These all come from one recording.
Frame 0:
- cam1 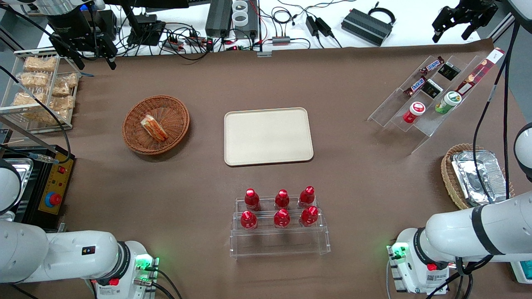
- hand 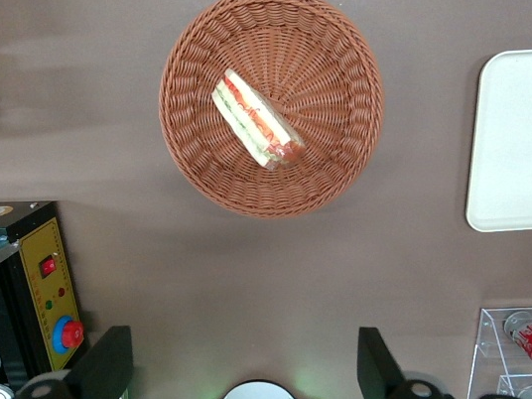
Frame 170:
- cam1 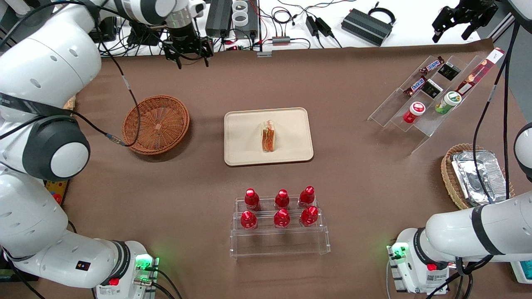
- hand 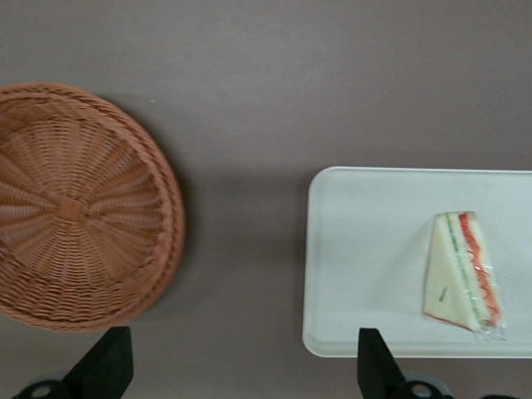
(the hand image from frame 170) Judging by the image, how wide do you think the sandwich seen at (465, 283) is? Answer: 8.4 cm
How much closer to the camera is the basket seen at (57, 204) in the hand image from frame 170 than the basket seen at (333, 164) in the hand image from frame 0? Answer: 7.8 cm
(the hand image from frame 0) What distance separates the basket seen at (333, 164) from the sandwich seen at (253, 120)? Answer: 14.8 cm
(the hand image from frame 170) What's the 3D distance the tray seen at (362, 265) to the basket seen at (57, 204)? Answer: 39.6 cm
